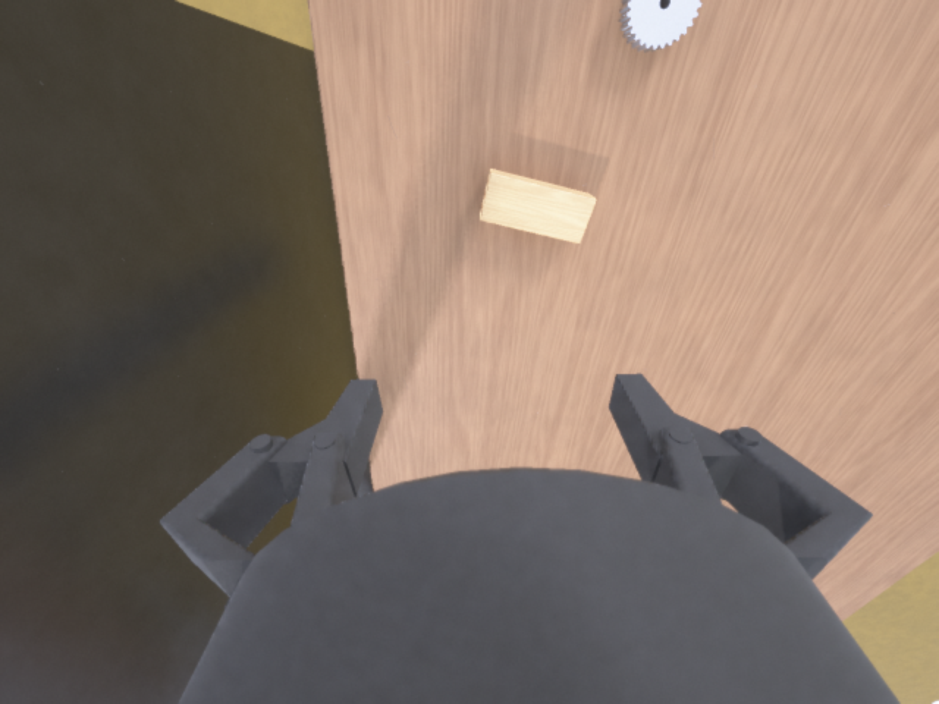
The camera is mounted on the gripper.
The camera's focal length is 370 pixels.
(1) Sideways, where's pixel <791, 360> compared to the fingertips? (in cm) Format: JSON Use signs: + is left.
Solution: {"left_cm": -32.1}
(2) Relative to my fingertips, how far to the side is the block located at <536, 206>? (in cm) Format: JSON Positive means left.
Solution: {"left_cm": -4.0}
(3) Forward distance along the gripper's axis, fingertips to the gear located at <656, 22>? (in cm) Format: JSON
Solution: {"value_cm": 22.1}
(4) How far across, left or right, is the gear located at <656, 22> from the jaws? (in cm) Format: JSON Count left as positive.
Solution: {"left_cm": -10.6}
(5) Tell me if pixel <417, 138> is further right than the fingers. Format: JSON
Solution: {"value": false}
(6) fingertips to pixel <449, 21> under 10 cm? Format: JSON
Solution: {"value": false}
